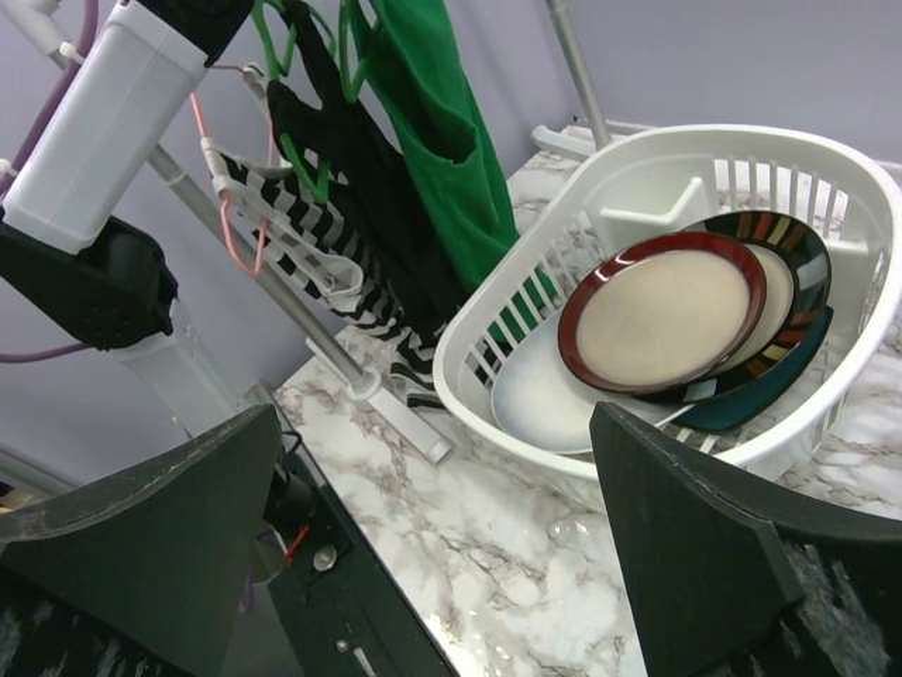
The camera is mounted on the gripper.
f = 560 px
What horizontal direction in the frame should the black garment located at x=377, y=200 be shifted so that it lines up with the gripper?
Right
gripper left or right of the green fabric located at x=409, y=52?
Right
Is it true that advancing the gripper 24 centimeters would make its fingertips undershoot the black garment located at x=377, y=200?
Yes
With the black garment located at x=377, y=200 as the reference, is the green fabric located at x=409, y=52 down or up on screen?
Up
